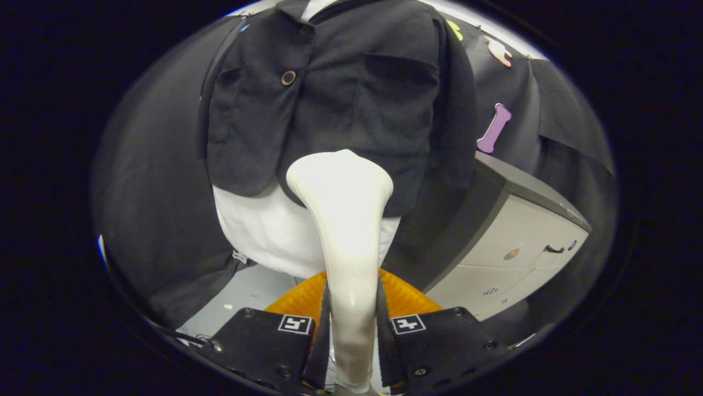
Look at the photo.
does the white shirt located at column 263, row 236 sit closer to the lens than the dark jacket located at column 340, row 93 does Nope
What's the distance to the white garment steamer located at column 343, row 220 from the camera position? Reply in plain English. It's 129 mm away.
So how far is the white garment steamer located at column 343, row 220 from the spot at pixel column 367, row 281? Reply in plain English. ~53 mm
Guess how far the spot at pixel column 481, row 287 is from the lens. Reply in plain English. 282 mm or so.
checking depth order, the spot at pixel column 367, row 281 or the spot at pixel column 368, row 84 nearer the camera? Reply in plain English. The closer one is the spot at pixel column 367, row 281.
Of the spot at pixel column 210, row 159 and the spot at pixel column 297, row 87, which one is farther from the camera? Reply in plain English. The spot at pixel column 210, row 159.
How far from the camera would you say the spot at pixel column 291, row 116 is? Reply in plain English. Roughly 185 mm from the viewpoint.
